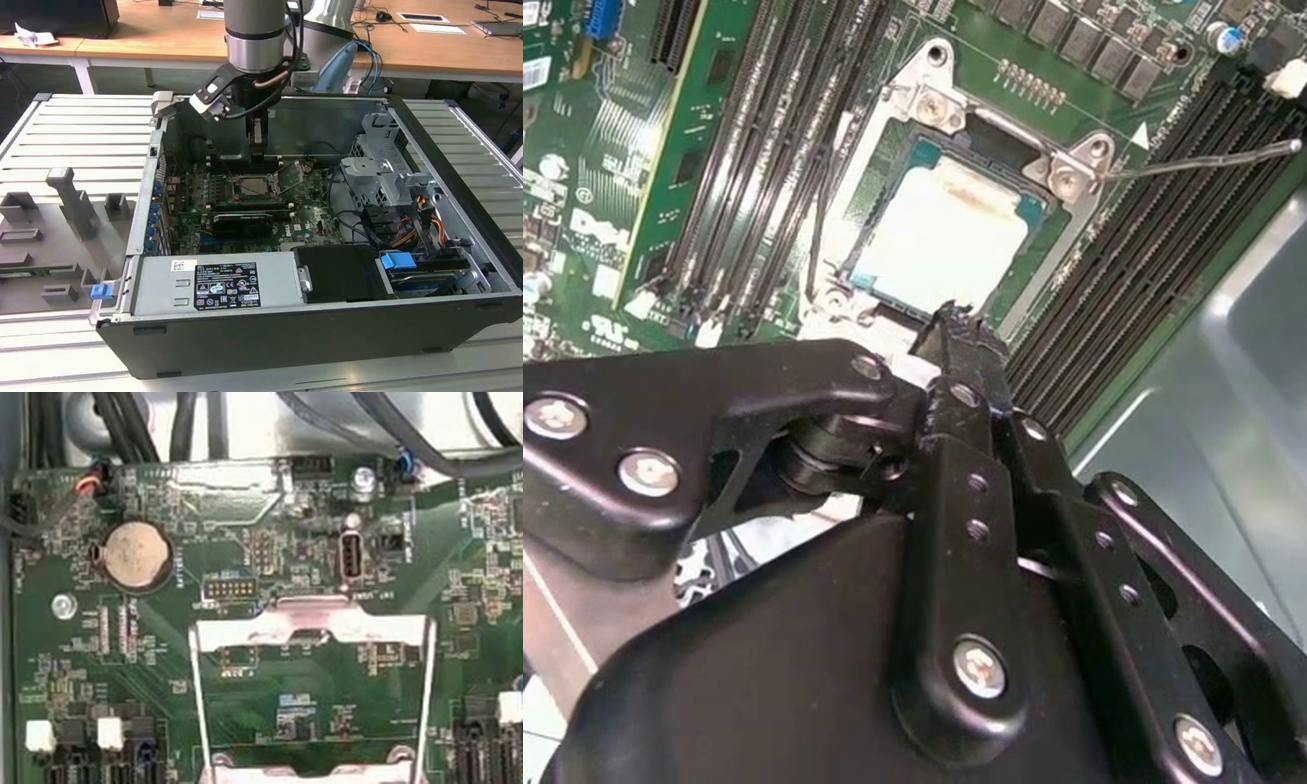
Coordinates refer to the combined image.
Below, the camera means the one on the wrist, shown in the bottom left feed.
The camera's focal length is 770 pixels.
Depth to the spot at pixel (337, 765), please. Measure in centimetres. Looks like 22.7 centimetres.
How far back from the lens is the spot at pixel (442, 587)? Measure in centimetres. That's 23.6 centimetres.
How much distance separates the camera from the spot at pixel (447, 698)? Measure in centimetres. Looks like 22.9 centimetres.
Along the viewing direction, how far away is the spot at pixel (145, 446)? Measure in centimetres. I'd estimate 25.9 centimetres.
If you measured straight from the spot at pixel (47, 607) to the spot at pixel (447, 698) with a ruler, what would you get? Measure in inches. About 5.0 inches, straight-line.
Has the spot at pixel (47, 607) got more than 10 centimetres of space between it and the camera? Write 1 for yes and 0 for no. 1
